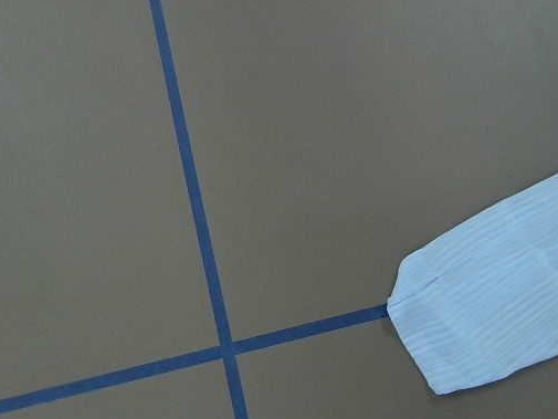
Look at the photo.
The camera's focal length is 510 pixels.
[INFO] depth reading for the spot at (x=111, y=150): 44.3 centimeters.
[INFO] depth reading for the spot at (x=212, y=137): 44.2 centimeters.
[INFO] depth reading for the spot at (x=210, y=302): 41.3 centimeters.
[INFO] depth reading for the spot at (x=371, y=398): 39.3 centimeters.
